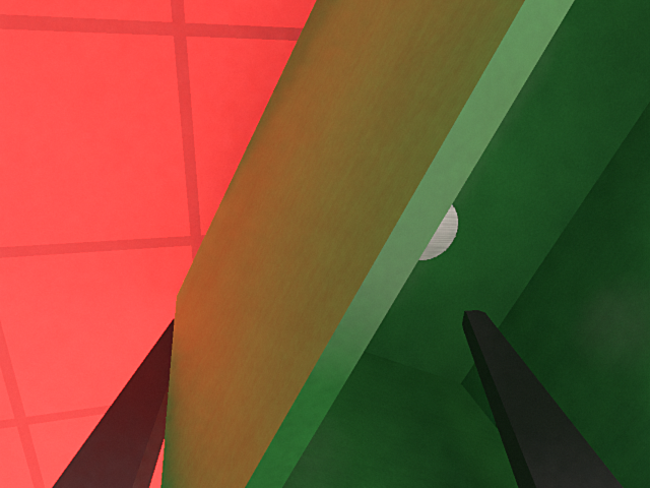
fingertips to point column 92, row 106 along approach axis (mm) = 13
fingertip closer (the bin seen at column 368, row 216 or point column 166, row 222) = point column 166, row 222
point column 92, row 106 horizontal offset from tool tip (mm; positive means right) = -51
